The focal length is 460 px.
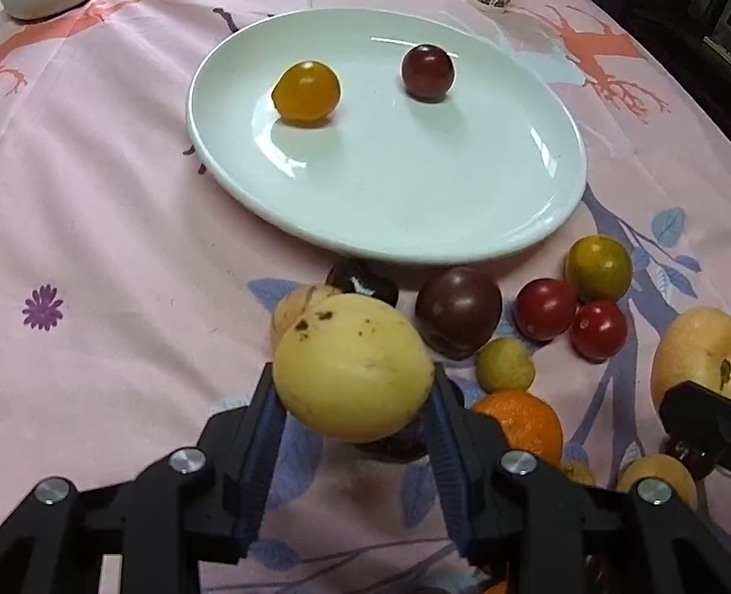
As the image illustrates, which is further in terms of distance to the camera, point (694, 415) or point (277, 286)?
point (277, 286)

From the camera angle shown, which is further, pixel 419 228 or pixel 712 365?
pixel 419 228

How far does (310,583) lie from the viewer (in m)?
0.15

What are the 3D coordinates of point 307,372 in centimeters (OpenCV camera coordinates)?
(-1.2, 1.6, 9.9)

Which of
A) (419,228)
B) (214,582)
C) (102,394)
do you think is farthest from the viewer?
(419,228)

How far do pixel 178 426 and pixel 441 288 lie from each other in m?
0.13

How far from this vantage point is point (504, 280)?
245 mm

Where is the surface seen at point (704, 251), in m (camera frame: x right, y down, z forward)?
(0.259, -0.028, 0.284)

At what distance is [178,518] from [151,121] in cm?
28.0

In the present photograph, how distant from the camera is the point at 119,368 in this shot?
186 mm

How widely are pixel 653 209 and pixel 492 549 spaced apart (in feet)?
1.05

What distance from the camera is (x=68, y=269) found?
0.21 metres

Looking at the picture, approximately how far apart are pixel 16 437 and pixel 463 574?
20.0 cm

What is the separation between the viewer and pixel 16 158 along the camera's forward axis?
23.7 centimetres

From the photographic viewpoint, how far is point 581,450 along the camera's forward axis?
0.20 m

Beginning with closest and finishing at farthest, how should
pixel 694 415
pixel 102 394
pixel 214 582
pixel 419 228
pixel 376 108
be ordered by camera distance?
1. pixel 694 415
2. pixel 214 582
3. pixel 102 394
4. pixel 419 228
5. pixel 376 108

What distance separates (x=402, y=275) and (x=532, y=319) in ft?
0.23

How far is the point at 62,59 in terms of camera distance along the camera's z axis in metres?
0.30

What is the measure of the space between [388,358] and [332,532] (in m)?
0.10

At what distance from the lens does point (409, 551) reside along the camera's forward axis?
0.541 feet

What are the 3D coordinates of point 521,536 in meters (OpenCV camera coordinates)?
(0.025, 0.039, 0.065)

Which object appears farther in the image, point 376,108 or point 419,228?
point 376,108

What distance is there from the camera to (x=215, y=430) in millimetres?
92
